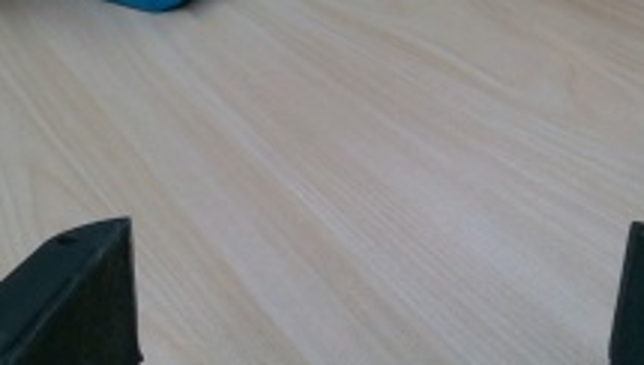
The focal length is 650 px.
(1) Could you estimate how far the point at (286, 136) is from the camera?
Solution: 9.7 in
(2) Work out how much farther the point at (354, 109) lies from the camera than the point at (28, 291) does.
Solution: 6.9 in
(3) Depth reading at the point at (127, 145)?
Solution: 10.2 in
(4) The point at (498, 88) and the point at (76, 28): which one is nearer to the camera?
Solution: the point at (498, 88)
(5) What depth would a depth sensor at the camera report for the point at (588, 178)?
Solution: 8.1 in
(6) Could you work out the distance between the point at (286, 136) and the point at (127, 145)?
Solution: 2.6 in
